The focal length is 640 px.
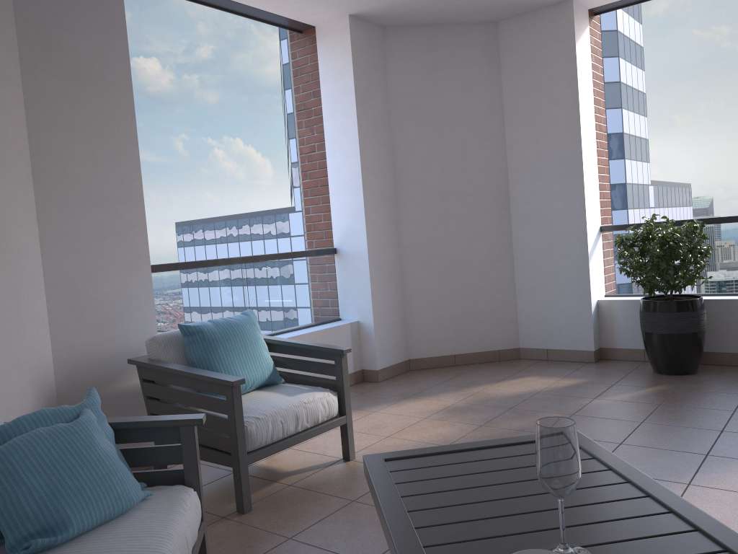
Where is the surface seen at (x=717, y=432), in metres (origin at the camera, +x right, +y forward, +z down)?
(1.82, 3.34, 0.81)

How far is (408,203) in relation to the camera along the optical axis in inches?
213

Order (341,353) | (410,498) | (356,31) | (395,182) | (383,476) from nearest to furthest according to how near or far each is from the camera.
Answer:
1. (410,498)
2. (383,476)
3. (341,353)
4. (356,31)
5. (395,182)

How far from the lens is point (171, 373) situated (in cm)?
299

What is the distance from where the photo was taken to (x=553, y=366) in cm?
522

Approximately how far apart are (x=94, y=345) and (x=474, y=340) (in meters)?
3.26

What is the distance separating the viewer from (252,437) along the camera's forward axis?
2850 mm

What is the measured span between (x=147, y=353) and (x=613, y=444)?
2521 mm

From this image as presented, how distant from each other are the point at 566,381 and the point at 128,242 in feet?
10.4

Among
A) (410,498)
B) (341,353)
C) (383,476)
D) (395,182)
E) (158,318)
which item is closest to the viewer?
(410,498)

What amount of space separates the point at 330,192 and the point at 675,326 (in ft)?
9.14

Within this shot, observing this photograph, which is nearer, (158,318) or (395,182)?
(158,318)

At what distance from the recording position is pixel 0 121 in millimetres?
2753

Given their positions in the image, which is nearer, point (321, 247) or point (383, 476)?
point (383, 476)

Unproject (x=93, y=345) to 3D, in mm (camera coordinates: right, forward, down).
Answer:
(-1408, 3264, 348)

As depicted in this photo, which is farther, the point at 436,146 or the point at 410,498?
the point at 436,146

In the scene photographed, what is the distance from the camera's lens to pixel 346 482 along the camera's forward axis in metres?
3.07

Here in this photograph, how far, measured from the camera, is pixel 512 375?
5.01m

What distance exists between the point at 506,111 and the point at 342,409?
326 cm

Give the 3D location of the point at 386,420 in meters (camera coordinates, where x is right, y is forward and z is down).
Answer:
(0.11, 4.06, 0.91)

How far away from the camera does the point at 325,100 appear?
5.19 m

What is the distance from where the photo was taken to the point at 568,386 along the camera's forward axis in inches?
179

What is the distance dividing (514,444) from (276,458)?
5.99 feet
